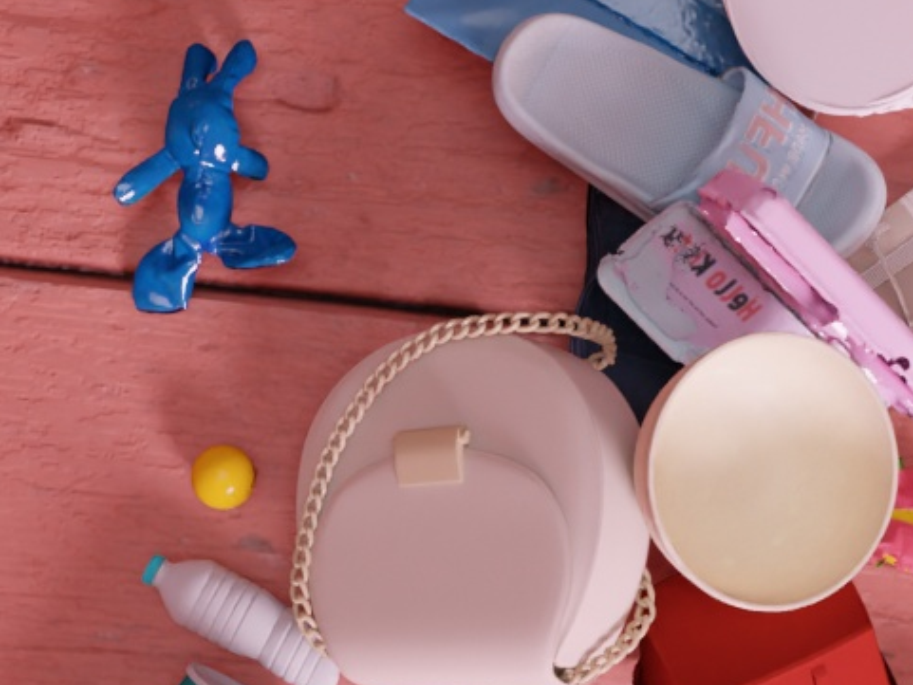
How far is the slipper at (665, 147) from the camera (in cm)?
101.2
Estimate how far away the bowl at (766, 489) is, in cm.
96.2
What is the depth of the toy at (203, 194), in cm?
107.7
